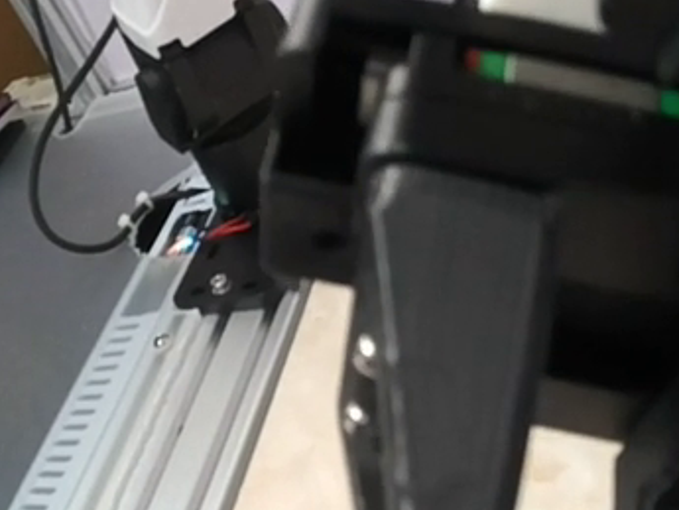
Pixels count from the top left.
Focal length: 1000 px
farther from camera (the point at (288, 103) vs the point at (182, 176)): The point at (182, 176).
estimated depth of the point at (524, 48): 12.4 centimeters.
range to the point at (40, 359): 60.1 centimeters.
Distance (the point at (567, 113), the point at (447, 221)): 2.1 centimeters.
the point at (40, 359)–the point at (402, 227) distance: 53.1 centimeters.
